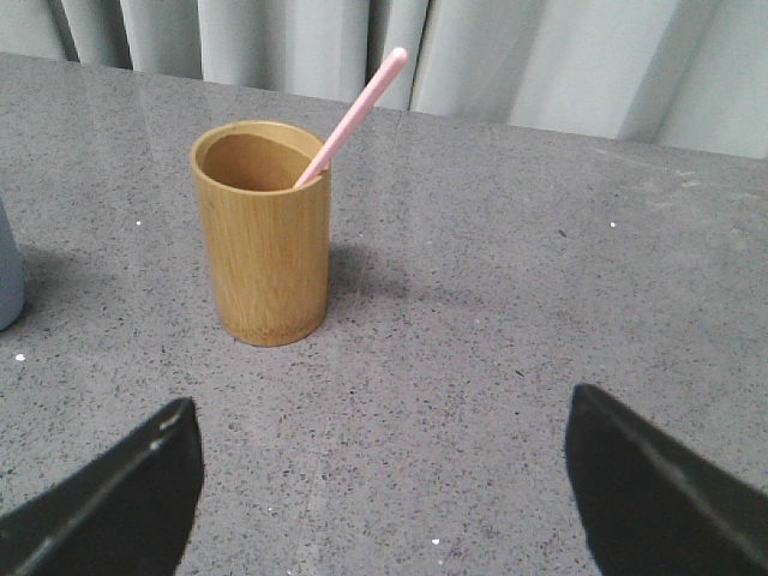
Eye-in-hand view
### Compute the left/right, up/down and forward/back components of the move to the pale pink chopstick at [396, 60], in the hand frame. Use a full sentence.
The TCP reaches the pale pink chopstick after a tool-frame translation of 0.3 cm right, 6.7 cm up and 18.7 cm forward.

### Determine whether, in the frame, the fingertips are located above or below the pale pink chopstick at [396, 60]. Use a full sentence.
In the frame, the fingertips are below the pale pink chopstick at [396, 60].

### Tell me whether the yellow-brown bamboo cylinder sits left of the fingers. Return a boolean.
True

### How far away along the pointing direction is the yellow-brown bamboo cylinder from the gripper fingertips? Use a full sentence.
The approach-axis offset between the TCP and the yellow-brown bamboo cylinder is 22.1 cm.

